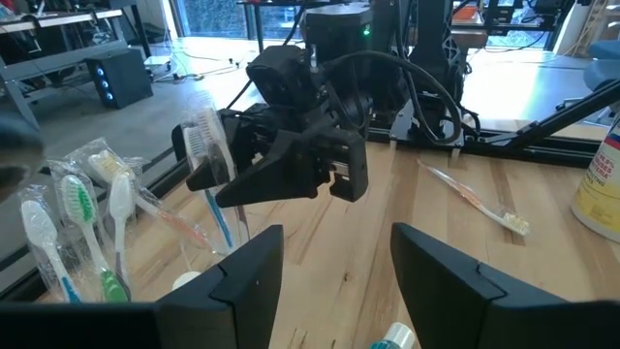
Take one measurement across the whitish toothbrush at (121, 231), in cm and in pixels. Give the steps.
True span ~ 7.5 cm
Endpoints: (121, 173), (121, 281)
Span in the image = 281 - 173 = 108 px
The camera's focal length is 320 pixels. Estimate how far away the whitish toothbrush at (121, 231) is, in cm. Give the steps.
Depth = focal length * true span / span in the image = 320 * 7.5 / 108 = 22.2 cm
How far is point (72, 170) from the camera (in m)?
0.196
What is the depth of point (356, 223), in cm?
41.1
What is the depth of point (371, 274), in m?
0.341
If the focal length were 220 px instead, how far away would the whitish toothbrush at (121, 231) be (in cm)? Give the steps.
Depth = focal length * true span / span in the image = 220 * 7.5 / 108 = 15.3 cm
